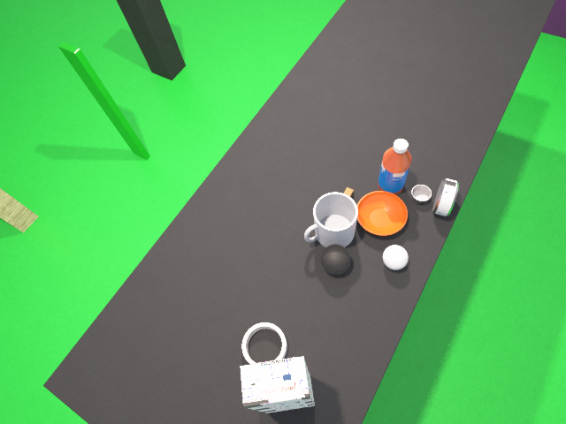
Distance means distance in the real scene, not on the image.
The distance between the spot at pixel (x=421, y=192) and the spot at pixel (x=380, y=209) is 11.3 centimetres.
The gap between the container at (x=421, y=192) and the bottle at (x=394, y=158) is 2.2 centimetres.
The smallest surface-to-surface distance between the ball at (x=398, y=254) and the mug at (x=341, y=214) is 7.8 centimetres.
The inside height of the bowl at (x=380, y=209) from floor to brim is 2.8 centimetres.
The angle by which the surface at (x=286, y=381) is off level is 0 degrees.
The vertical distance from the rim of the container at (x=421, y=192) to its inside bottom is 2.1 centimetres.
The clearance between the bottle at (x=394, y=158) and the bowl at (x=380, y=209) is 0.9 centimetres.
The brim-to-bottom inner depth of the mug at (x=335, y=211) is 9.7 centimetres.
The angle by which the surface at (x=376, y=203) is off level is 31 degrees.
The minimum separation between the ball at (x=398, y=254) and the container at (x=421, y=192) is 13.5 centimetres.
